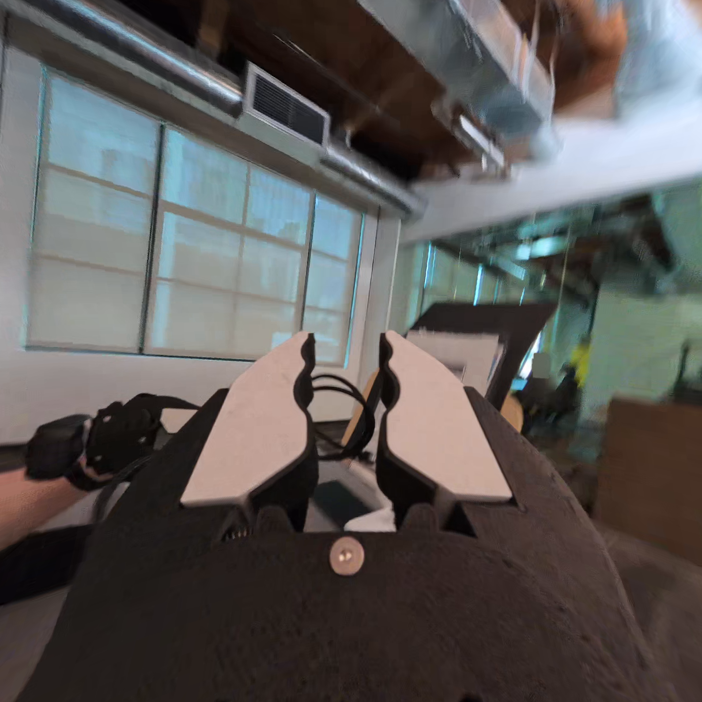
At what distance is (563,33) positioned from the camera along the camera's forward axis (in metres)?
2.092

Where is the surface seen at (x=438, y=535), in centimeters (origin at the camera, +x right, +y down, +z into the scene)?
(1.6, 3.3, 5.3)

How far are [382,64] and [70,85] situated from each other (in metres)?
2.392

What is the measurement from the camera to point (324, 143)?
2457 millimetres

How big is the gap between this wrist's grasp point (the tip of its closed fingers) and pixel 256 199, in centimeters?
348.1

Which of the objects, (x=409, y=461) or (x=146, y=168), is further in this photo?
(x=146, y=168)

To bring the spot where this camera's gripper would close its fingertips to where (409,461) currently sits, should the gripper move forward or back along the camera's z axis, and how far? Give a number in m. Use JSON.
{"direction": "back", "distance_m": 0.075}

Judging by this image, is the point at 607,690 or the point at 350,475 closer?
the point at 607,690

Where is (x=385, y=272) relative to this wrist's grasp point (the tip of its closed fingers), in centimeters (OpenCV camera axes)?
(44.6, -100.2, 364.5)

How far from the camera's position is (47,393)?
7.267ft

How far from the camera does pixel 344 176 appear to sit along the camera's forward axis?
113.27 inches

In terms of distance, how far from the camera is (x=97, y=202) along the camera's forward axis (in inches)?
92.81

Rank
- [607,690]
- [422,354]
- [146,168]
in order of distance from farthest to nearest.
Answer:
[146,168], [422,354], [607,690]

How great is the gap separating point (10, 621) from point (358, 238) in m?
4.027

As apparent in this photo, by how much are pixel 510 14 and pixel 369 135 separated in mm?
1591

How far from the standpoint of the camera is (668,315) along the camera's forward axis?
4626 mm

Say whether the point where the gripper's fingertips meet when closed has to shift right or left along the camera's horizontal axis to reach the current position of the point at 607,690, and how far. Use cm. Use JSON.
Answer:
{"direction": "right", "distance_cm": 3.4}

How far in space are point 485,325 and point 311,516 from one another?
0.538m

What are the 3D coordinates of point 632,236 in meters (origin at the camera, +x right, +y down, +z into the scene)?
(3.533, -1.439, 3.699)

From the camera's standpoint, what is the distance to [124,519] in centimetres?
5.9

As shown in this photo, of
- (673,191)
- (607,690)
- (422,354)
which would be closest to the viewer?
(607,690)

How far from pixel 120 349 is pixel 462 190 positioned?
3625 millimetres

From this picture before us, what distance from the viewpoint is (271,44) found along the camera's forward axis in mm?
2426

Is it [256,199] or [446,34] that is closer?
[446,34]

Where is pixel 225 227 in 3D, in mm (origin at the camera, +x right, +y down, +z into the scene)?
(-1255, -1226, 2934)

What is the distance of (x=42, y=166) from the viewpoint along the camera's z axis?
7.084 feet

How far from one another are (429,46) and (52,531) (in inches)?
95.92
